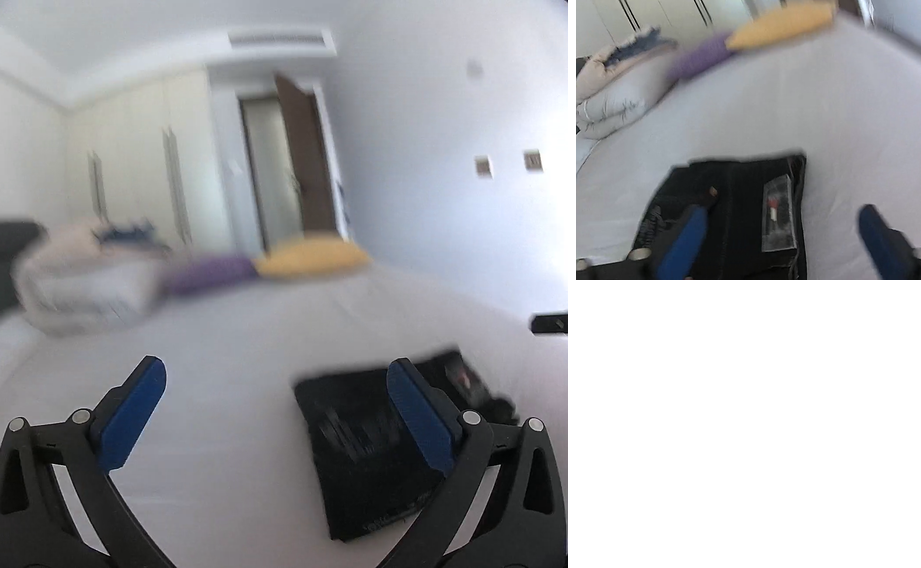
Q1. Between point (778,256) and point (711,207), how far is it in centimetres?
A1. about 12.5 centimeters

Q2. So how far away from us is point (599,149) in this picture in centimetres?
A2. about 105.9 centimeters

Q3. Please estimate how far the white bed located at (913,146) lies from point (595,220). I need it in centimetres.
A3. about 69.0 centimeters

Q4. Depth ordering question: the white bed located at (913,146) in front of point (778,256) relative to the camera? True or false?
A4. false

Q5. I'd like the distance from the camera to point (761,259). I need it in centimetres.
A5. about 20.1 centimeters

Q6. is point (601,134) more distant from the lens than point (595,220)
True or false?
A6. true

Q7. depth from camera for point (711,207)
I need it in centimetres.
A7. about 29.1 centimeters

